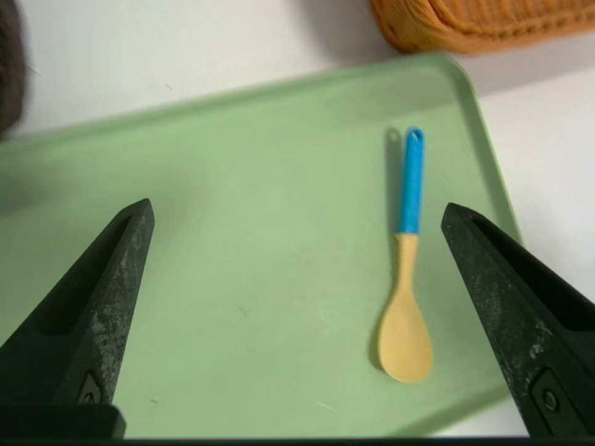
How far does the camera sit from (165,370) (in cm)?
25.0

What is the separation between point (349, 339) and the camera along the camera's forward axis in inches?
11.31

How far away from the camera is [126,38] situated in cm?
26.9

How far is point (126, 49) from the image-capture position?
0.268 meters

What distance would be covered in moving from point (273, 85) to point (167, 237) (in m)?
0.131

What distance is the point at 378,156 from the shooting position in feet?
1.018

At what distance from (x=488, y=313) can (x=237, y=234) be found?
192 mm

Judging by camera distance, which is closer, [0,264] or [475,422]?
[0,264]

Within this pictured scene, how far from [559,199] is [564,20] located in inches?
6.08

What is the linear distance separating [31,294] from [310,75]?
0.783 ft

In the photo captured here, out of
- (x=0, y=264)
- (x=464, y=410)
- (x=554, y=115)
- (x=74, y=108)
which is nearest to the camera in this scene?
(x=0, y=264)

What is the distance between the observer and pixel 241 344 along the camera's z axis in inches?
10.45

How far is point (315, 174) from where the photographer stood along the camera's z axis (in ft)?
0.965

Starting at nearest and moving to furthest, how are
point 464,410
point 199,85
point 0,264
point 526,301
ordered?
point 526,301 → point 0,264 → point 199,85 → point 464,410

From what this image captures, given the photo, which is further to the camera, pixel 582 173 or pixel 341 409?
pixel 582 173

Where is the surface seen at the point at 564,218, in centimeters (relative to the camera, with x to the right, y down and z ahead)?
(22.6, -0.4, 35.6)

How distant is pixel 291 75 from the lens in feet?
0.980

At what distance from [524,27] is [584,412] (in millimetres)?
251

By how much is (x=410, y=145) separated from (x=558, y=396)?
23.9cm

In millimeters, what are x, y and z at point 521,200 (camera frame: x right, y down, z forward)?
(185, -19, 346)

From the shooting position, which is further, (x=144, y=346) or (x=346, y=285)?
(x=346, y=285)

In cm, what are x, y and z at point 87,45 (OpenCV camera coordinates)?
(-14.3, -12.1, 26.1)

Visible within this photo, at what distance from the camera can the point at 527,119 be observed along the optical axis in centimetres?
35.8
